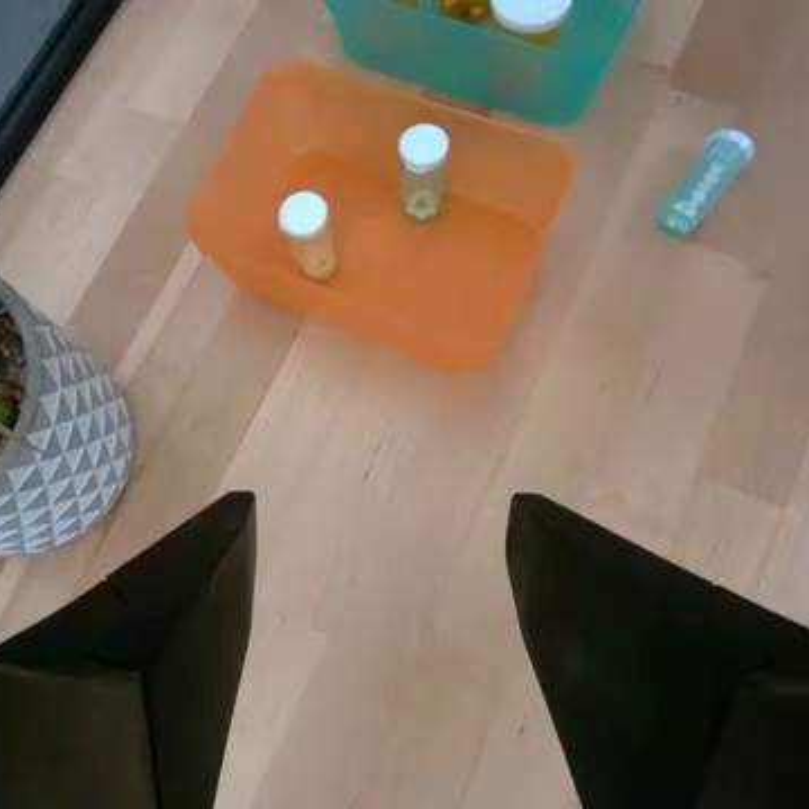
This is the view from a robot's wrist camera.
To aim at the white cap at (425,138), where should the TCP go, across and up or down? Right: 50 mm, up: 60 mm
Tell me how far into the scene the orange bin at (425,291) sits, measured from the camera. About 441 mm
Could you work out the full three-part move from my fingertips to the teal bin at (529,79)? Right: 117 mm, up: 94 mm, forward: 379 mm
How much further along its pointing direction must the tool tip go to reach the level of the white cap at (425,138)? About 328 mm
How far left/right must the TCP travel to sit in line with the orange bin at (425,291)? Right: 56 mm
